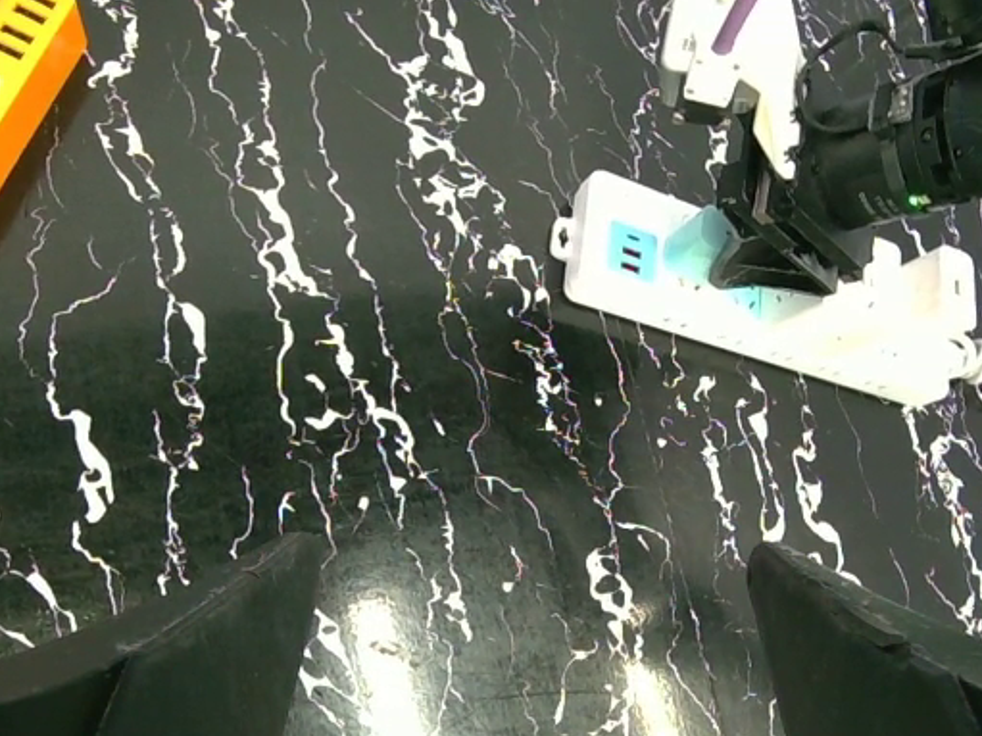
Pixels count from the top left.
Q: Which horizontal direction in the image must a gripper holding the orange socket strip at (0, 50) go to deliver it to the white power strip at (638, 248), left or right?
A: Right.
Q: Which way must the camera pan, left or right, for the orange socket strip at (0, 50) to leave the frame without ever passing the middle?
A: Right.
Q: Which is nearer to bumping into the bottom border of the picture: the white power strip at (638, 248) or the orange socket strip at (0, 50)?
A: The white power strip.
